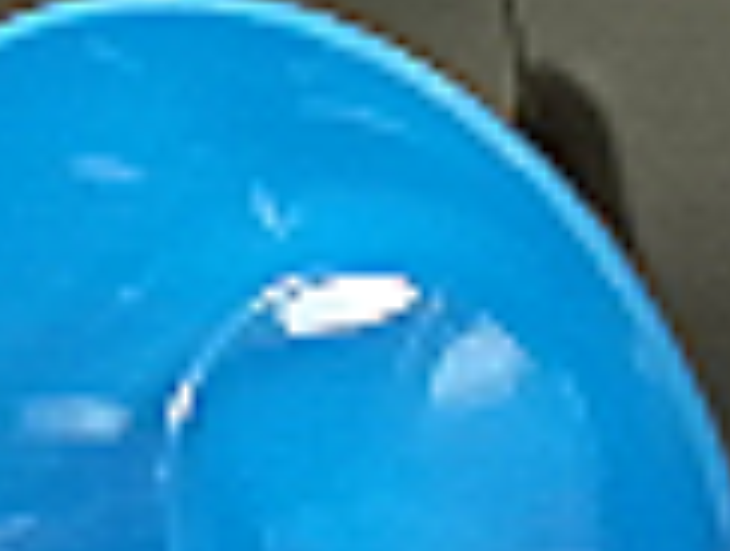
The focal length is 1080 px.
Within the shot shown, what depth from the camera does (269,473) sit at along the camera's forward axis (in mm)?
203

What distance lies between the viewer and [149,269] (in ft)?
0.653

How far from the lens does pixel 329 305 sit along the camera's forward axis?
0.202m

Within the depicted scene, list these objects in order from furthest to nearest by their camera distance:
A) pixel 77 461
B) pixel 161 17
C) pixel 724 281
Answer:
1. pixel 724 281
2. pixel 77 461
3. pixel 161 17

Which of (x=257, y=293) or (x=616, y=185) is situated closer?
(x=257, y=293)

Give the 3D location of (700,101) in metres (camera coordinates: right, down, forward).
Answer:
(0.132, -0.068, 0.409)

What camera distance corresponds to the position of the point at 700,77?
0.409m

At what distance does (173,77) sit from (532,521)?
90mm

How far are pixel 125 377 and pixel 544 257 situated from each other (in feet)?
0.295

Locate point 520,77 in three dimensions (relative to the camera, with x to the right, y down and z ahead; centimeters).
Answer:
(6.6, -8.5, 45.4)

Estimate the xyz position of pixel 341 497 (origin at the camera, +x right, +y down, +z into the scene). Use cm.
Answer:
(-0.3, 3.8, 19.5)

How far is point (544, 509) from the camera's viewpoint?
0.177 metres

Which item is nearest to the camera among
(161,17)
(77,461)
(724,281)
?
(161,17)

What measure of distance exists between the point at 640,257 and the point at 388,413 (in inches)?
9.94

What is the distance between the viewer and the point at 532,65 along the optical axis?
0.450 m

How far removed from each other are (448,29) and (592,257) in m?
0.394

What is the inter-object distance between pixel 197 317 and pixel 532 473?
0.228 feet

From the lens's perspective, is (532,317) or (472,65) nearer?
(532,317)

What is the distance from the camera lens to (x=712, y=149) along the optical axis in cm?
40.5

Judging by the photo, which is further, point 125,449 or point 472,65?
point 472,65

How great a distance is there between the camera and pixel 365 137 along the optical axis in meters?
0.167

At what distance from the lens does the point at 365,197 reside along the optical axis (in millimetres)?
183

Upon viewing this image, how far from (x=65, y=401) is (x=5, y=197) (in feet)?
0.132
